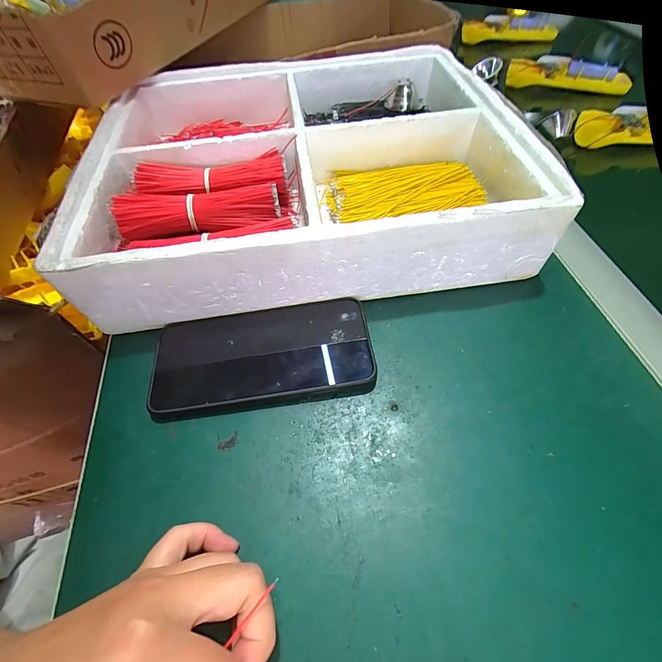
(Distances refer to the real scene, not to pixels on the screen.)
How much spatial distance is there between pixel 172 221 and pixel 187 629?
0.273m

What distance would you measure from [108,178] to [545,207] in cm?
34.9

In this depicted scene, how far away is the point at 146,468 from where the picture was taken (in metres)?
0.237

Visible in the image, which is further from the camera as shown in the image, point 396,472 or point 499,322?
point 499,322

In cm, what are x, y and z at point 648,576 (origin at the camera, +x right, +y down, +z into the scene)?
(17.1, 13.2, 18.9)

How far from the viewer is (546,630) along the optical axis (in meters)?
0.178

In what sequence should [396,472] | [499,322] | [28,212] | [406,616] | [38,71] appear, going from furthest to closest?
[28,212] → [38,71] → [499,322] → [396,472] → [406,616]

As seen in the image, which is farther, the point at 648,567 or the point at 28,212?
the point at 28,212

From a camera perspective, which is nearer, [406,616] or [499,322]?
[406,616]

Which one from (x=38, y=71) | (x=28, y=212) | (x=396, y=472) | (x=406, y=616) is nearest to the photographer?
(x=406, y=616)

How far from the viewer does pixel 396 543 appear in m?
0.204

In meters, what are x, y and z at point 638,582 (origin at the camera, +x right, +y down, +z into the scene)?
(0.165, 0.135, 0.188)

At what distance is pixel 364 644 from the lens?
0.180 metres

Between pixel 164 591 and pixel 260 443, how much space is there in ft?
0.333

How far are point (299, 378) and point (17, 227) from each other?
1.227ft

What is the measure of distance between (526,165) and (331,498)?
0.286 metres

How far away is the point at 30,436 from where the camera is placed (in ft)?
1.489

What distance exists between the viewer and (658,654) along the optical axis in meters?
0.171

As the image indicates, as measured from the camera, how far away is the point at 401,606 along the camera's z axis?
18.8 cm

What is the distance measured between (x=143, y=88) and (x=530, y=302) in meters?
0.458

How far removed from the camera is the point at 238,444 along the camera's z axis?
0.791 ft

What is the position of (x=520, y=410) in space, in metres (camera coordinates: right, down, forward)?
(0.131, 0.055, 0.244)

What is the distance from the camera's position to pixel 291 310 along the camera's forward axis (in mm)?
293
